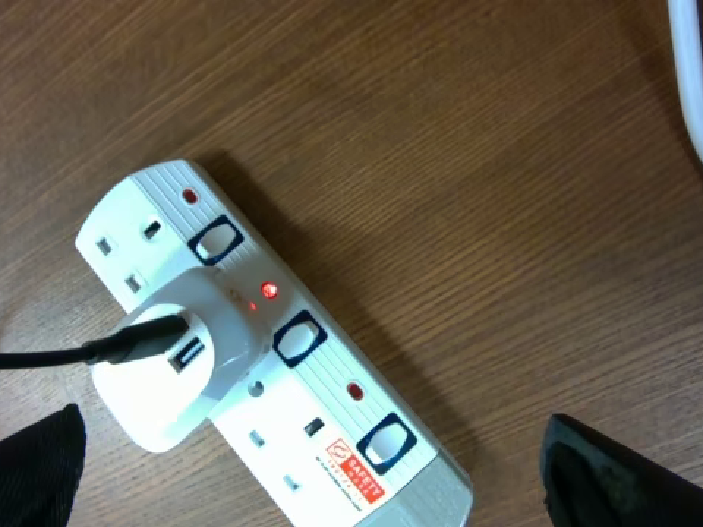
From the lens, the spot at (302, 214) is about 215 mm away.
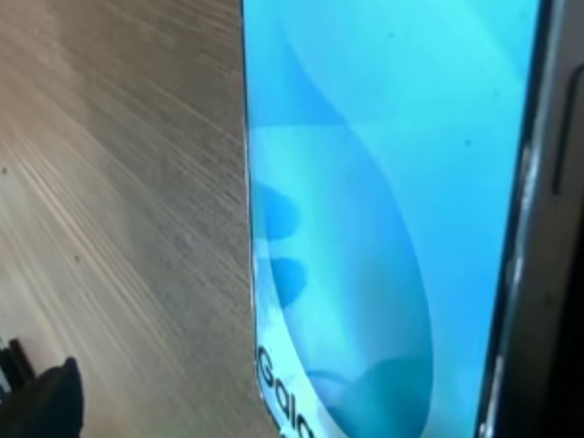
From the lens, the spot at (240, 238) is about 145 mm away.
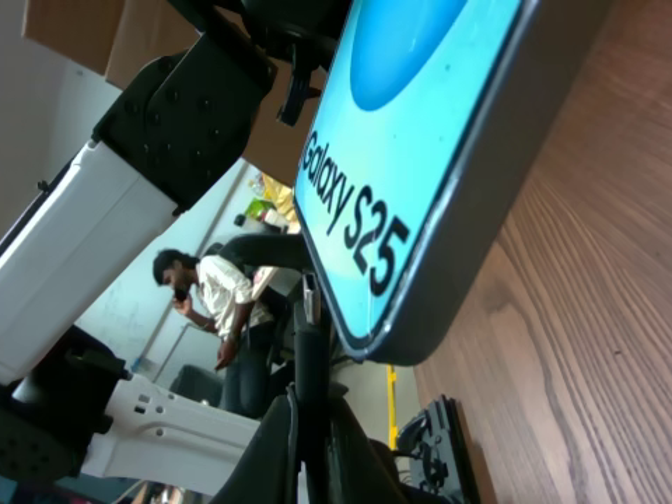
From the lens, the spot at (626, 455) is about 355 mm away.
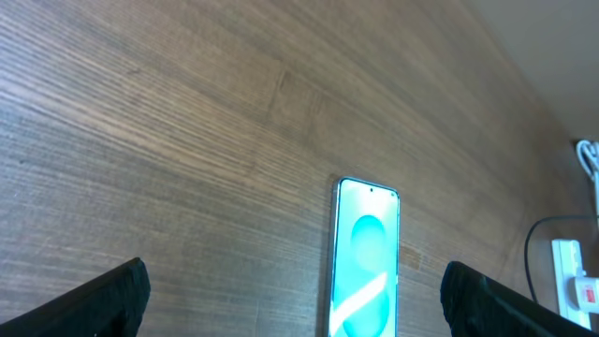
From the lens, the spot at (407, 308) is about 265 mm away.
